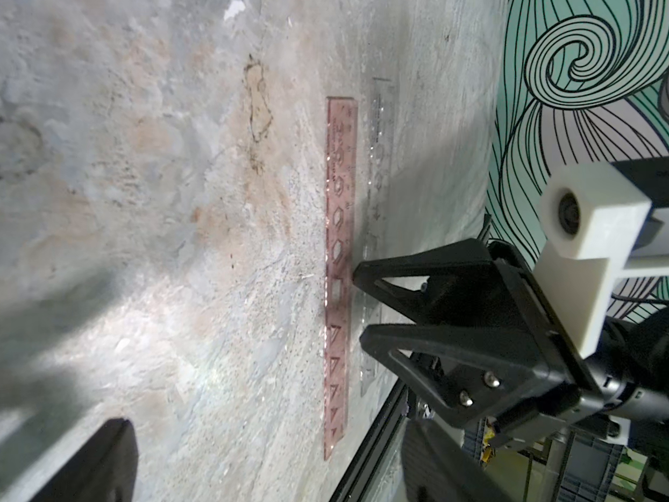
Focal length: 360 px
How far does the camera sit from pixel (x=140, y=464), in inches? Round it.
5 inches
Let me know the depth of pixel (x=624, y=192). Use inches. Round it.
7 inches
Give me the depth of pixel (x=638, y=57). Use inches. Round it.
22 inches
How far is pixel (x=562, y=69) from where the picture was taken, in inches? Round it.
23 inches
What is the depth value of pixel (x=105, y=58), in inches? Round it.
3 inches
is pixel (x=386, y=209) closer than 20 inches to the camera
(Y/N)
Y
